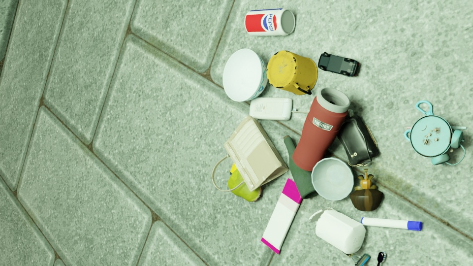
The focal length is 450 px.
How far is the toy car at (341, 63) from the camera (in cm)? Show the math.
Edges: (318, 59), (359, 69)
Physical span across the view ≈ 10.2 cm
Span in pixels = √((359 − 318)² + (69 − 59)²) = 42 px
Distance = focal length × physical span / span in pixels = 450 × 10.2 / 42 = 109.3 cm
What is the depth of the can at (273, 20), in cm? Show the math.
Edges: (244, 22), (296, 22)
Physical span across the view ≈ 14.0 cm
Span in pixels = 296 − 244 = 52 px
Distance = focal length × physical span / span in pixels = 450 × 14.0 / 52 = 121.2 cm
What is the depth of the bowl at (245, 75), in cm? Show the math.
Edges: (244, 48), (244, 101)
Physical span across the view ≈ 14.8 cm
Span in pixels = 101 − 48 = 53 px
Distance = focal length × physical span / span in pixels = 450 × 14.8 / 53 = 125.7 cm
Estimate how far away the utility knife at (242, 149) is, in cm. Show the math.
Edges: (249, 116), (241, 175)
Physical span across the view ≈ 16.9 cm
Span in pixels = √((249 − 241)² + (175 − 116)²) = 60 px
Distance = focal length × physical span / span in pixels = 450 × 16.9 / 60 = 126.7 cm
